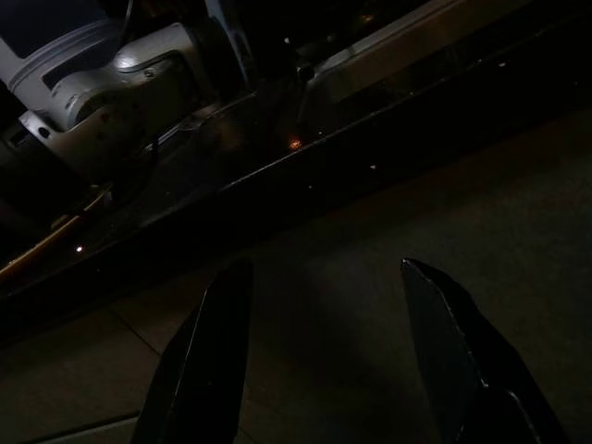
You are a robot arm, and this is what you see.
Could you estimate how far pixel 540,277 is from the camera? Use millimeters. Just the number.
340

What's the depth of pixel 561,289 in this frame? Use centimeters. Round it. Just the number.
35

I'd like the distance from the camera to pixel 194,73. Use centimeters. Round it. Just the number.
26

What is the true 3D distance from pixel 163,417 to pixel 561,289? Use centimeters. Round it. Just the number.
39

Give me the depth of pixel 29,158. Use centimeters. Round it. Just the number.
22

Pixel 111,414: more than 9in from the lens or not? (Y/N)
Y

